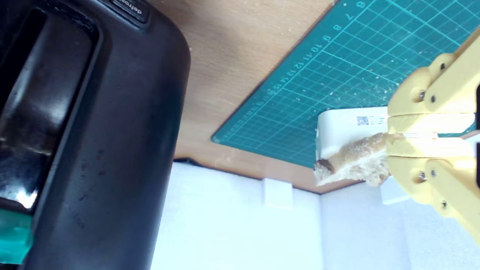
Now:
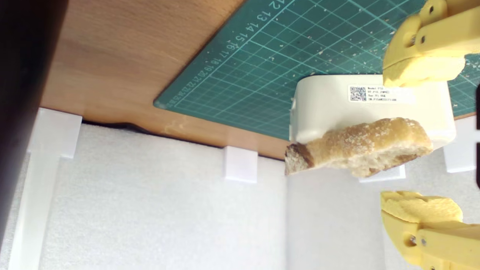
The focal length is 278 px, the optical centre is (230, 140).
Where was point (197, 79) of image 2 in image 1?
[245, 117]
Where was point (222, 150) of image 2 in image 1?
[261, 181]
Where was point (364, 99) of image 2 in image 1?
[367, 124]
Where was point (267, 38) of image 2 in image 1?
[294, 86]
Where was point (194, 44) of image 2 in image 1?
[246, 93]
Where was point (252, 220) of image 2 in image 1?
[291, 245]
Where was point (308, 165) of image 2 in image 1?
[331, 172]
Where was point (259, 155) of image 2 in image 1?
[293, 187]
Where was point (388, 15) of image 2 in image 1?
[371, 67]
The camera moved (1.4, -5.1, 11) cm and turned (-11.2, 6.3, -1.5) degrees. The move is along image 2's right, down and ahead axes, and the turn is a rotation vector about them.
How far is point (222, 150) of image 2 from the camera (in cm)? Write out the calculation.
Same point in image 1: (261, 181)
Lens distortion: small
With the camera's turn undone = (261, 181) rotated by (11.2, -6.3, 1.5) degrees = (230, 127)
Parallax in y = 127 - 150 = -23 px
Pixels from centre = 127 - 140 = -13 px
Depth = (focal length * move down - pixels from centre * move ahead) / parallax = (278 * (-5.1) - (-13) * 11) / (-23) = (-1417.8 - (-143)) / (-23) = -1274.8 / (-23) = 55.4 cm
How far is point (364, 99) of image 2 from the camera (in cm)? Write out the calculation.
Same point in image 1: (367, 124)
Lens distortion: small
With the camera's turn undone = (367, 124) rotated by (11.2, -6.3, 1.5) degrees = (335, 73)
Parallax in x = 335 - 364 = -29 px
Pixels from centre = 335 - 230 = 105 px
Depth = (focal length * move right - pixels from centre * move ahead) / parallax = (278 * 1.4 - 105 * 11) / (-29) = (389.2 - 1155) / (-29) = -765.8 / (-29) = 26.4 cm
